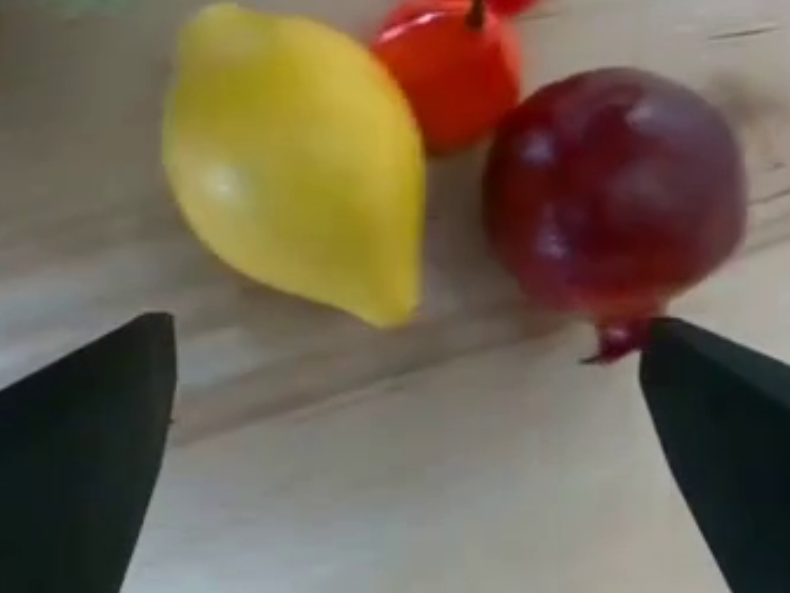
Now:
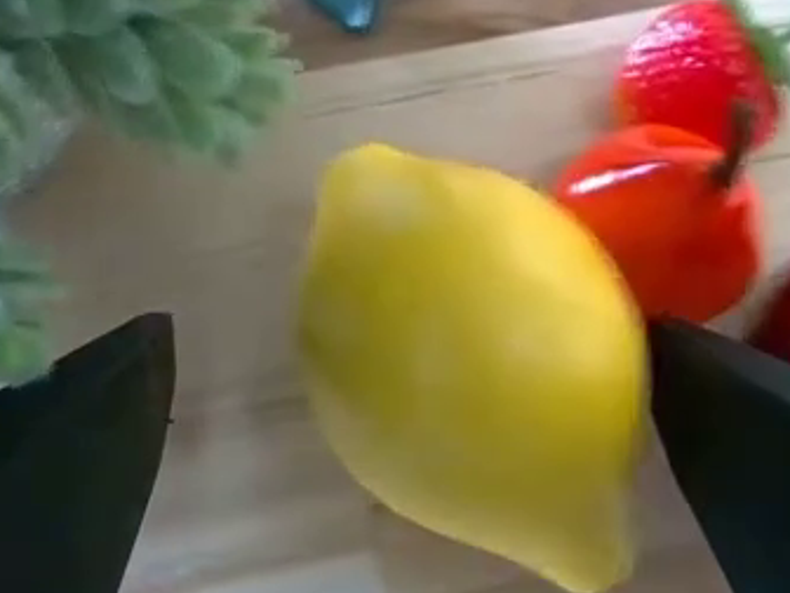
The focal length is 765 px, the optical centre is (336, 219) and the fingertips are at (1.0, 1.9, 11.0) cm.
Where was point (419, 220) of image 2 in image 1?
[254, 57]
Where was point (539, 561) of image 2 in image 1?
[350, 304]
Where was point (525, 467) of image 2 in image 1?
[335, 234]
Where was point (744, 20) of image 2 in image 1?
out of view
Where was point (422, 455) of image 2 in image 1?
[265, 231]
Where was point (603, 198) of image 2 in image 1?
[398, 44]
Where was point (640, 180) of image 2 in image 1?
[422, 27]
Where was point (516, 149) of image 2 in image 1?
[343, 10]
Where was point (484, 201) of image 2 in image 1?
[301, 42]
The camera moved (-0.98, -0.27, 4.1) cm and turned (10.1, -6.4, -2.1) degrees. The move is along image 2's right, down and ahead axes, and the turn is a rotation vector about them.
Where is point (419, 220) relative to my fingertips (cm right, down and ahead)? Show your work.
In image 1: (254, 57)
Lens distortion: small
Corrected for the turn = (254, 57) rotated by (-10.1, 6.4, 2.1) degrees = (344, 194)
Disparity in x = 344 - 419 = -75 px
Pixels from centre = 344 - 336 = 8 px
Depth = (focal length * move right - pixels from centre * move ahead) / disparity = (765 * (-0.98) - 8 * 4.1) / (-75) = (-749.7 - 32.8) / (-75) = -782.5 / (-75) = 10.4 cm
Right of the camera = (x - centre x) * depth / focal length = (419 - 336) * 10.4 / 765 = 1.1 cm
Down from the camera = (y - centre y) * depth / focal length = (220 - 219) * 10.4 / 765 = 0.0 cm
Offset = (right, down, depth) - fingertips = (1.1, 0.0, 10.4) - (1.0, 1.9, 11.0) = (0.1, -1.9, -0.6) cm
Between the fingers? no
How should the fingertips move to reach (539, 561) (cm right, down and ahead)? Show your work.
In image 1: (350, 304)
Lens distortion: small
Corrected for the turn = (350, 304) rotated by (-10.1, 6.4, 2.1) degrees = (432, 448)
Disparity in y = 448 - 561 = -113 px
Pixels from centre = 448 - 219 = 229 px
Depth = (focal length * move down - pixels from centre * move ahead) / disparity = (765 * (-0.27) - 229 * 4.1) / (-113) = (-206.55 - 938.9) / (-113) = -1145.45 / (-113) = 10.1 cm
Right of the camera = (x - centre x) * depth / focal length = (539 - 336) * 10.1 / 765 = 2.7 cm
Down from the camera = (y - centre y) * depth / focal length = (561 - 219) * 10.1 / 765 = 4.5 cm
Offset = (right, down, depth) - fingertips = (2.7, 4.5, 10.1) - (1.0, 1.9, 11.0) = (1.7, 2.6, -0.9) cm
Between the fingers? no
